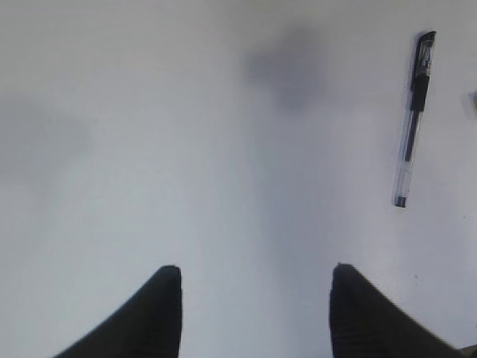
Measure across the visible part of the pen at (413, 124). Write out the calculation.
Actual span ≈ 14.9 cm
Edge pixels: (401, 207), (427, 34)
Span in pixels = sqrt((427 - 401)^2 + (207 - 34)^2) = 175 px
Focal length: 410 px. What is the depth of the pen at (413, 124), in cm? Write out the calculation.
Depth = focal length * actual span / span in pixels = 410 * 14.9 / 175 = 34.9 cm
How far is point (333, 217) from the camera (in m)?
0.353
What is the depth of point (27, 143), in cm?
32.3
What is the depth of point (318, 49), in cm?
34.7
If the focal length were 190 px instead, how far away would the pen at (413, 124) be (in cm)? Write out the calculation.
Depth = focal length * actual span / span in pixels = 190 * 14.9 / 175 = 16.2 cm
